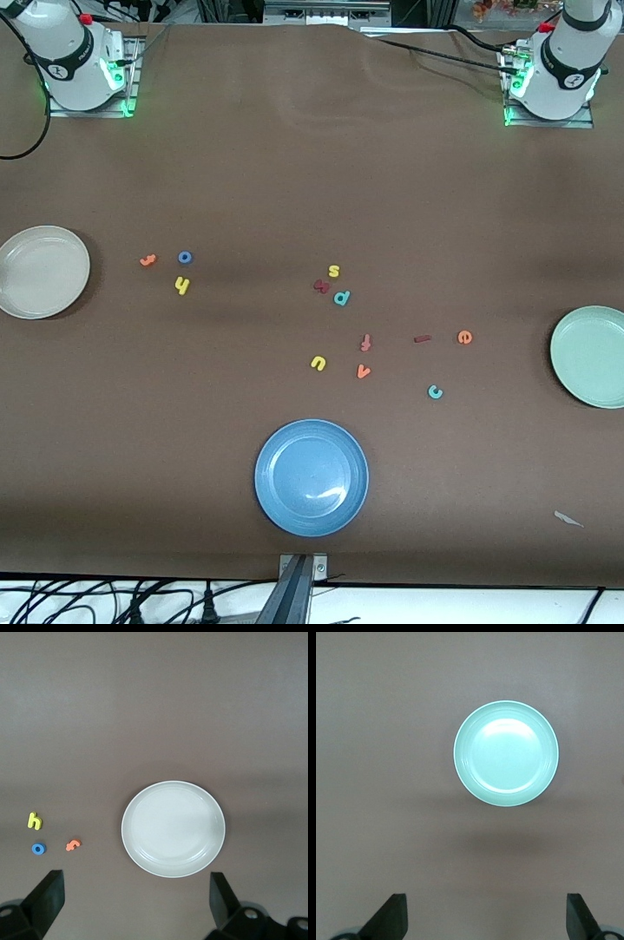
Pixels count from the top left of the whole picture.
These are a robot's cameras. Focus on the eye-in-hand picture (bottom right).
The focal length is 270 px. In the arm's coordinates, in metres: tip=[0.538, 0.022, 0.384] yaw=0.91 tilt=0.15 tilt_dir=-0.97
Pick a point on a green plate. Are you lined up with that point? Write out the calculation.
Green plate: at (506, 753)
Going straight down, the gripper lands at: (507, 783)
Error right in the image ≈ -0.002 m
Error up in the image ≈ 0.060 m
Image right, in the arm's axes = (cos(yaw), sin(yaw)) = (cos(0.91), sin(0.91)) = (0.614, 0.790)
Image up, in the arm's axes = (-sin(yaw), cos(yaw)) = (-0.790, 0.614)
Move = error right * image right + error up * image up = -0.002 * (0.614, 0.790) + 0.060 * (-0.790, 0.614) = (-0.049, 0.035) m
Goal = tip + move = (0.538, 0.022) + (-0.049, 0.035) = (0.489, 0.057) m
Distance to move = sqrt((-0.049)^2 + 0.035^2) = 0.060 m
Lined up (within 0.02 m)? 0.060 >= 0.02, so no
